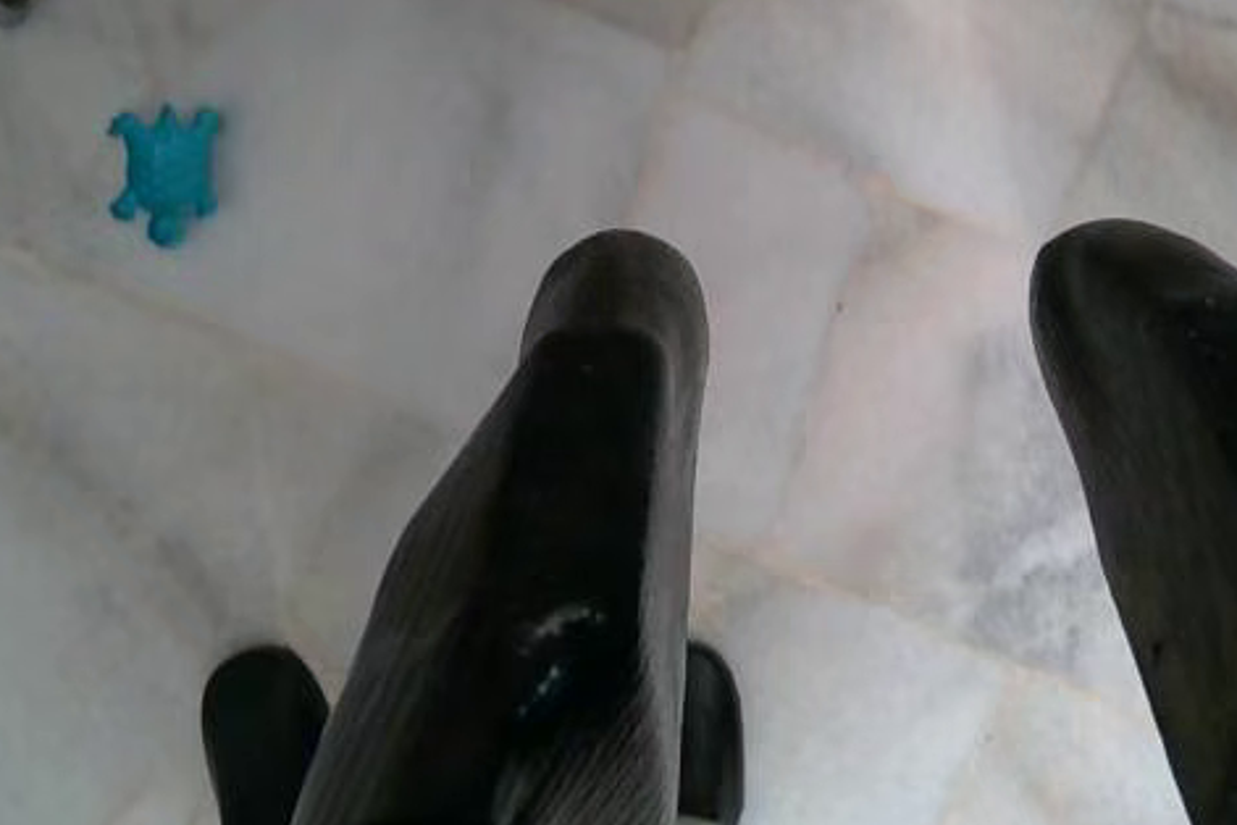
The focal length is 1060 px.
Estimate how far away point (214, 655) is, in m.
0.630
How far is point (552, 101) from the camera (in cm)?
70.9
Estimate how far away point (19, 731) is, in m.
0.621
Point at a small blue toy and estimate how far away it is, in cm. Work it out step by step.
Position in the image: (164, 172)
Edges: (165, 106), (165, 248)
Span in pixels = 248 - 106 = 142 px
Real span ~ 9.3 cm
Depth = focal length * real span / span in pixels = 1060 * 9.3 / 142 = 69.4 cm
